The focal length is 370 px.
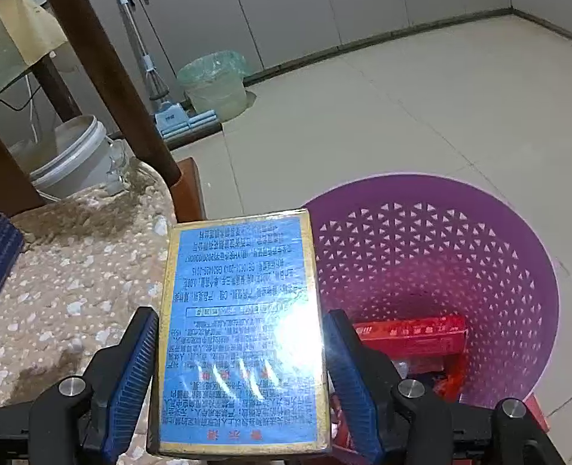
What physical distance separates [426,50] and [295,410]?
165.6 centimetres

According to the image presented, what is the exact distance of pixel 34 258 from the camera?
0.33 m

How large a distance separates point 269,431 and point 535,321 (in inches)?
8.35

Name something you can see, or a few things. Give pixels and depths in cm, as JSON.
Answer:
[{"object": "flat gold-edged box", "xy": [242, 340], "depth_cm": 10.7}, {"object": "perforated purple basket", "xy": [514, 262], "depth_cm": 24.0}, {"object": "mop", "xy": [180, 121], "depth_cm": 126.0}, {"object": "white bucket", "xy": [75, 160], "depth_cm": 79.5}, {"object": "green-lined bin", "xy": [214, 84], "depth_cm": 124.2}]

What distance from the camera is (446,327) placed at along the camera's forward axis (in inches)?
12.46

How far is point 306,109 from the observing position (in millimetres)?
1259

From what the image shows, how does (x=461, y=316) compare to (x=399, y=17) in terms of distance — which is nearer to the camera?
(x=461, y=316)

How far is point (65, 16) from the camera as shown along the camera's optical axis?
218 millimetres

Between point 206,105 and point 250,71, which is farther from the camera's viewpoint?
point 250,71

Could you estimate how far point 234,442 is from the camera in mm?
89

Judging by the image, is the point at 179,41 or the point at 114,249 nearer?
the point at 114,249

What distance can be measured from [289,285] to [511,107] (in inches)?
48.23

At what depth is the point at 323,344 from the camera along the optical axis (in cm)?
10.5

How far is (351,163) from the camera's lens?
995 mm

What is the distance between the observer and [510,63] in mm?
1173

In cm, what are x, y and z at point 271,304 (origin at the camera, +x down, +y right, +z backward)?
(2.2, -0.4, -11.4)

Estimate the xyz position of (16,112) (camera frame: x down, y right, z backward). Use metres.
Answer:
(-0.511, -1.129, -1.188)

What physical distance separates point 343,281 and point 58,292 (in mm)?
264
